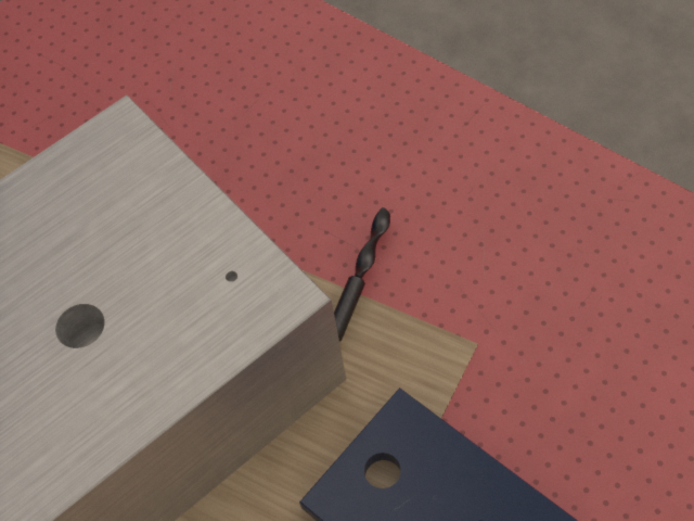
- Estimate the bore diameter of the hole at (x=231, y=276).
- 0.5 cm
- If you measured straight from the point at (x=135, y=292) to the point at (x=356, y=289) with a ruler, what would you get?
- 10.5 cm
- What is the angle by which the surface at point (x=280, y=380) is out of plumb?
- 0°
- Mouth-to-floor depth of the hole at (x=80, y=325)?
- 1.6 cm
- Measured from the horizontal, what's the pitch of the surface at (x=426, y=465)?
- 0°
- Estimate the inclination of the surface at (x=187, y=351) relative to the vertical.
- 90°
